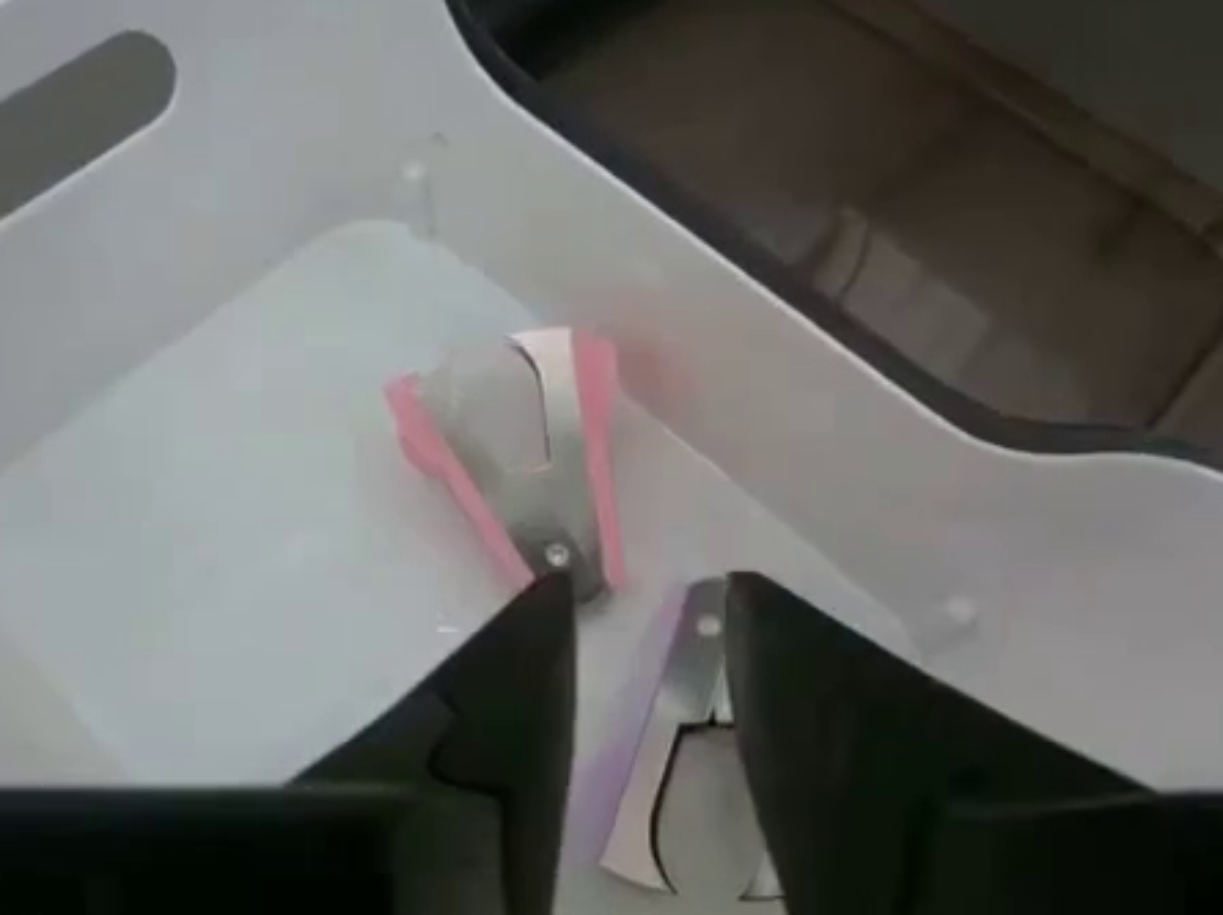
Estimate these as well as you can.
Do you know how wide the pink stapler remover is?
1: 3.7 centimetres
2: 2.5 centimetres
1
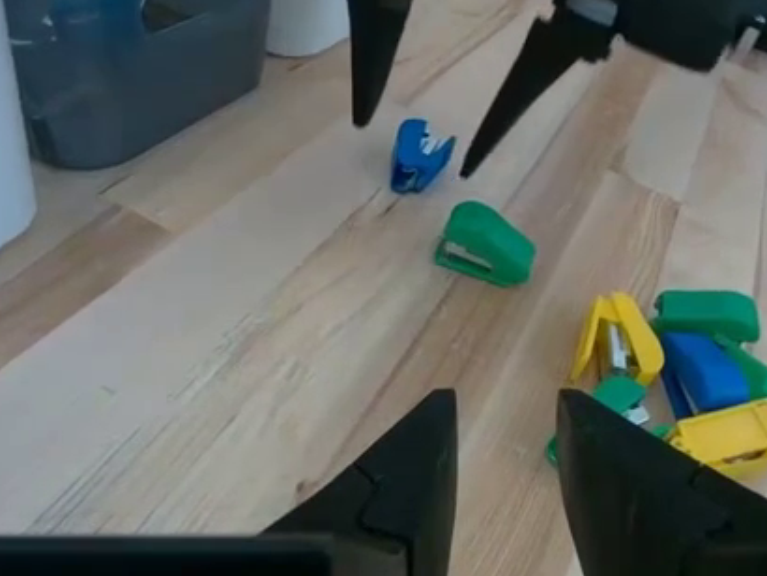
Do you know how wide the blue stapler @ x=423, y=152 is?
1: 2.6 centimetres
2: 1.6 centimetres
1
